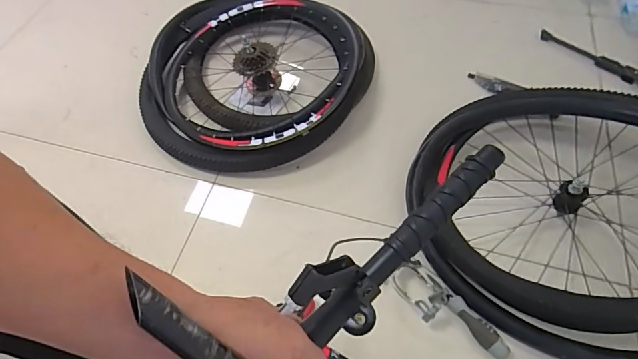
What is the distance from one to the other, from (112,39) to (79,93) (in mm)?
250

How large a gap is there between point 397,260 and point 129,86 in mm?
976

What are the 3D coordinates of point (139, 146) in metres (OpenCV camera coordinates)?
(-0.427, -0.078, 0.952)

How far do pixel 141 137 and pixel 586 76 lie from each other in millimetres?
1066

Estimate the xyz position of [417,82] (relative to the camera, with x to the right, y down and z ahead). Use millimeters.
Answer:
(260, -263, 1167)

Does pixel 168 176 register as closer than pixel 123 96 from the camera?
Yes

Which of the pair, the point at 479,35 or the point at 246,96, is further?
the point at 479,35

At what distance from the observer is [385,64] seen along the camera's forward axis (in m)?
1.277

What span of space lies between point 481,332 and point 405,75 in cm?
74.7

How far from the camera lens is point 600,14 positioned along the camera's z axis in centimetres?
118.6

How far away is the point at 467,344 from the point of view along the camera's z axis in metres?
0.725

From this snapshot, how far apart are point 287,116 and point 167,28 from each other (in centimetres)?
45.2

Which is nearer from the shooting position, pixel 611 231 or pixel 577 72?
pixel 611 231

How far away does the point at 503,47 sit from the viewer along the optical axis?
117.0 centimetres

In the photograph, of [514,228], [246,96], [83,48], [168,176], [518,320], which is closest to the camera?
[518,320]

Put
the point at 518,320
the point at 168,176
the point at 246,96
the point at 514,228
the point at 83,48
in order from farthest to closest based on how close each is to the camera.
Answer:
the point at 83,48 > the point at 246,96 > the point at 168,176 > the point at 514,228 > the point at 518,320

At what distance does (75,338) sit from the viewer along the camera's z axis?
243 mm

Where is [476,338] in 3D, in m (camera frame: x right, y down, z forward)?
(0.254, 0.260, 0.727)

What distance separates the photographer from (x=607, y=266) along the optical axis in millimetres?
798

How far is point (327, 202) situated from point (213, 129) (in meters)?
0.323

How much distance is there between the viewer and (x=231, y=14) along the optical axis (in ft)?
3.586

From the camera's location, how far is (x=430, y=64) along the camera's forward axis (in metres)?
1.219

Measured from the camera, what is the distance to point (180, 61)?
1056 millimetres
